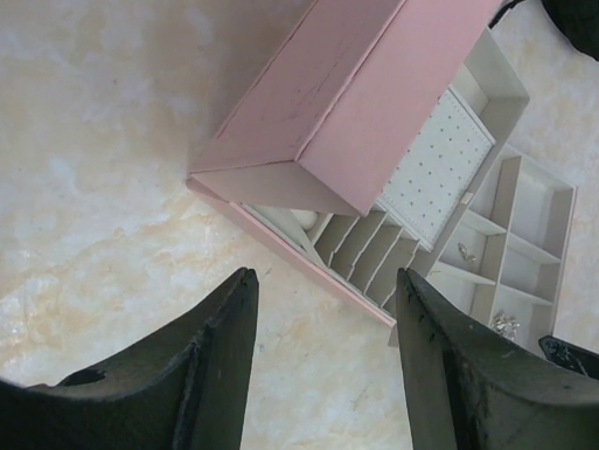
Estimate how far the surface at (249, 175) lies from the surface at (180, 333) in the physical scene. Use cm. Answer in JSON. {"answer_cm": 10.3}
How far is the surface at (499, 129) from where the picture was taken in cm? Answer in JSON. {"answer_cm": 41.6}
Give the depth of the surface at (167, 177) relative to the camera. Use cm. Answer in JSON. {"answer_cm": 35.9}
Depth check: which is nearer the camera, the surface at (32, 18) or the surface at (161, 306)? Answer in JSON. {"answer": "surface at (32, 18)"}
